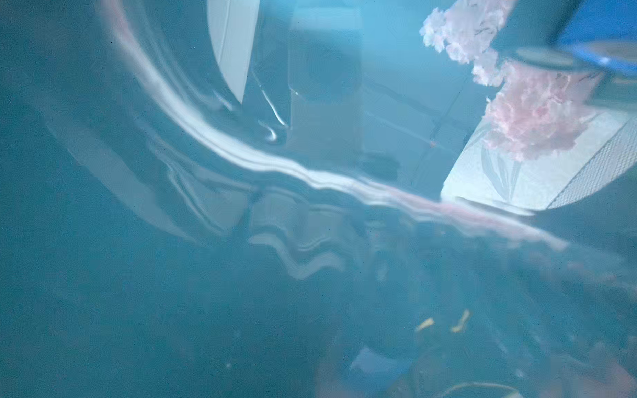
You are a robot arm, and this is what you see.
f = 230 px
Which lies at a shorter distance from the camera: the spot at pixel column 383, row 387 or the spot at pixel column 258, row 322?
[1] the spot at pixel column 258, row 322
[2] the spot at pixel column 383, row 387
-> [2]
Depth reading at the spot at pixel column 244, row 342?
[1] 0.053 m
[2] 0.092 m
[3] 0.160 m
[4] 0.278 m
-> [2]
Is the spot at pixel column 275, row 319 set back farther from the camera than the spot at pixel column 357, row 382?
[1] No
[2] Yes
-> [1]
Can you tell how far the spot at pixel column 265, row 351 is from the camera?
[1] 0.299 m
[2] 0.095 m
[3] 0.169 m
[4] 0.053 m
-> [2]
Would you say the spot at pixel column 260, row 327 sits under 0.2 m away from the camera?
[1] No
[2] Yes
-> [2]
